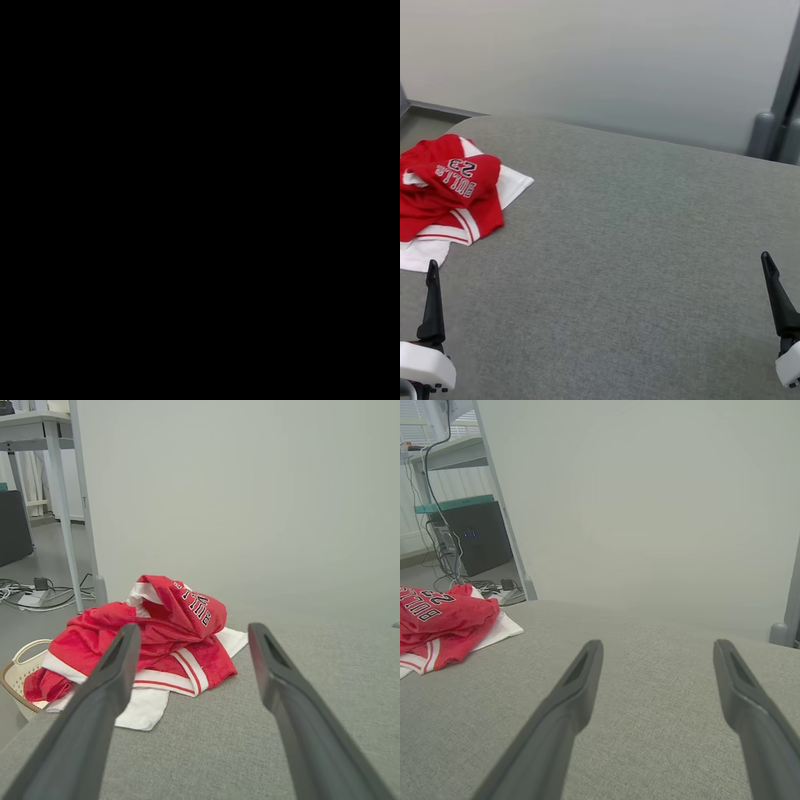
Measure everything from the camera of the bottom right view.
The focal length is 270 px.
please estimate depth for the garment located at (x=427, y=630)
42.5 centimetres
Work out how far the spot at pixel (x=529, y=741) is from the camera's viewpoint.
6.6 centimetres
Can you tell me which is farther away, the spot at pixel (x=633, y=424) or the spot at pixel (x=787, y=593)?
The spot at pixel (x=633, y=424)
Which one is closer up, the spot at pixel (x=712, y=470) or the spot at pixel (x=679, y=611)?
The spot at pixel (x=712, y=470)
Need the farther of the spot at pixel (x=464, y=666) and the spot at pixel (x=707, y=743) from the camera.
The spot at pixel (x=464, y=666)
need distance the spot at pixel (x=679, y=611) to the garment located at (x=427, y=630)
60.2 centimetres
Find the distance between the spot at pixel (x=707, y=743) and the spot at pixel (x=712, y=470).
58.1 centimetres
